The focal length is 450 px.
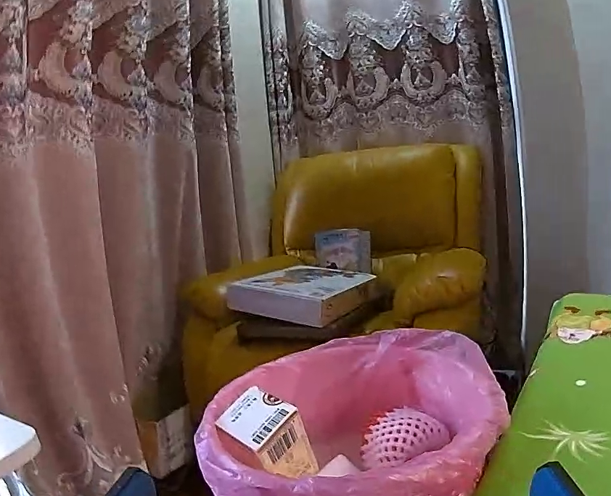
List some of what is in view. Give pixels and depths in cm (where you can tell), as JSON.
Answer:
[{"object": "barcode", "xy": [268, 430], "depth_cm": 32.7}, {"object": "yellow armchair", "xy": [378, 271]}, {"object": "pink foam fruit net", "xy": [407, 434]}]

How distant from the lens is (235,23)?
5.871 ft

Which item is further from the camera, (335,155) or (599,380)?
(335,155)

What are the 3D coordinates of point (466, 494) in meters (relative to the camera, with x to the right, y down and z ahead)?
(0.105, 0.159, 0.248)

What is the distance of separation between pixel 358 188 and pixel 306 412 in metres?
1.325

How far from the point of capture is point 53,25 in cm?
98.3

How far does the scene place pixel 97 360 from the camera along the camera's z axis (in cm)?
109.0

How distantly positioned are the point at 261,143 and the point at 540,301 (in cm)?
135.2

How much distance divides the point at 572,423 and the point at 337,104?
190.1 centimetres

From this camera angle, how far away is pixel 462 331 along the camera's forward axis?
105.2 cm

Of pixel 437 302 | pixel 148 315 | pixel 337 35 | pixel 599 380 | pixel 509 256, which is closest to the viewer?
pixel 599 380

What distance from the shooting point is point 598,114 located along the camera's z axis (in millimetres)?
1179

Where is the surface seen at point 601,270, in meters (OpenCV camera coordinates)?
(1.004, 0.029, 1.296)

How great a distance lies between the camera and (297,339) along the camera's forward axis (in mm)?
1151

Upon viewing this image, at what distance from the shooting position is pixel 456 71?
5.743 feet

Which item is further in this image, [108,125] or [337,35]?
[337,35]

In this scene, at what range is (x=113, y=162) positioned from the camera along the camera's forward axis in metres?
1.247

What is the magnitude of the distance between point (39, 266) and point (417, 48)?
167.2 centimetres
